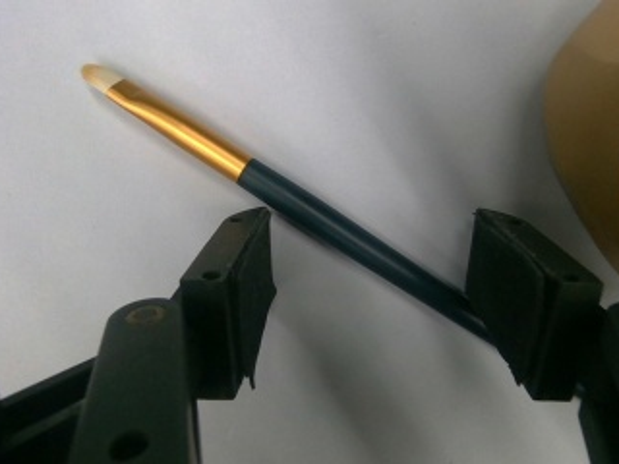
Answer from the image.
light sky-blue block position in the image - No light sky-blue block in view.
depth to point x=356, y=277 - 10.8 cm.
